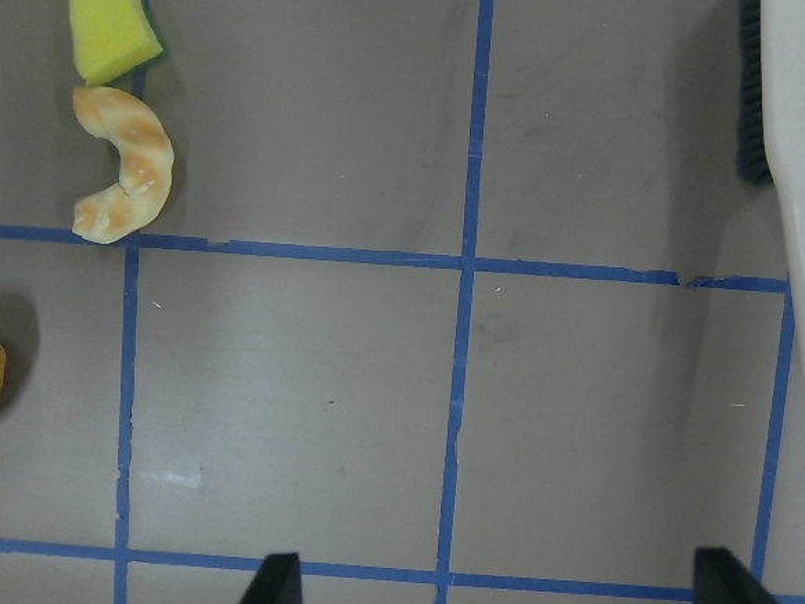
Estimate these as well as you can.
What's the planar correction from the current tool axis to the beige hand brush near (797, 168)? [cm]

Go 20.5 cm right and 13.6 cm up.

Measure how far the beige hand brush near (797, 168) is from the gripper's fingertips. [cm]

The gap is 35.7 cm.

